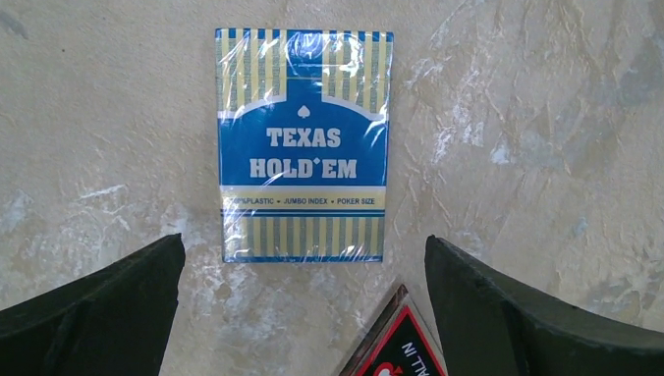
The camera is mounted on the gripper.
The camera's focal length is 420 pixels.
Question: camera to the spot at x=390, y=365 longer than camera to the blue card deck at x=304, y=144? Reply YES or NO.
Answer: YES

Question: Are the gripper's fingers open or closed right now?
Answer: The gripper is open, with its two fingers spread well apart.

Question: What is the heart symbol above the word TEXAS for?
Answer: It's a spade, not a heart.

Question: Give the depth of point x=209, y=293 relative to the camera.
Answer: 7.6 in

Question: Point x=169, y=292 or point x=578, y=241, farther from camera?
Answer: point x=578, y=241

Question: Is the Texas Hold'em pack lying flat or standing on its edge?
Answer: It is lying flat with its printed face up.

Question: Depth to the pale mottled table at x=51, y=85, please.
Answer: 6.6 in

